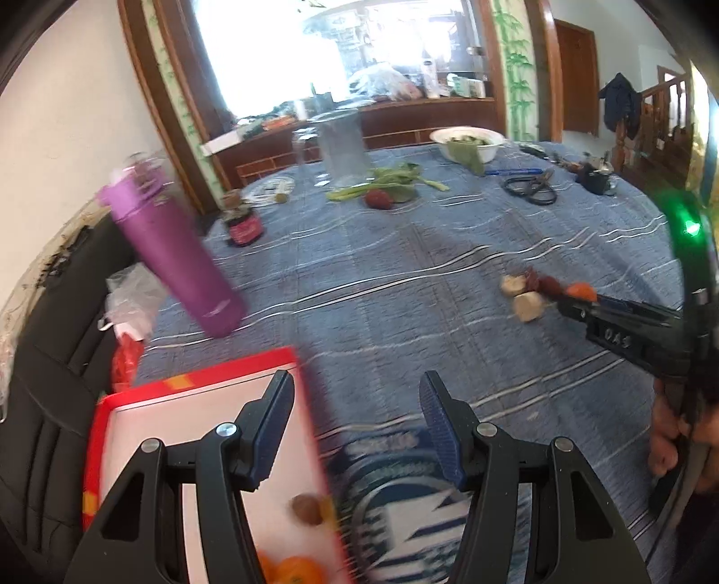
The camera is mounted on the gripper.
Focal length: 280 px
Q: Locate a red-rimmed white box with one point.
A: 148,404
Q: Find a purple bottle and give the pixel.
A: 175,256
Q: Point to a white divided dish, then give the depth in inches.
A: There isn't a white divided dish in this view.
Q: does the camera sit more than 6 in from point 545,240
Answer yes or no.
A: yes
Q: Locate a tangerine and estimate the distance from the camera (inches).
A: 581,291, 7 in
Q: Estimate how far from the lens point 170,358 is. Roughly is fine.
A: 11 in
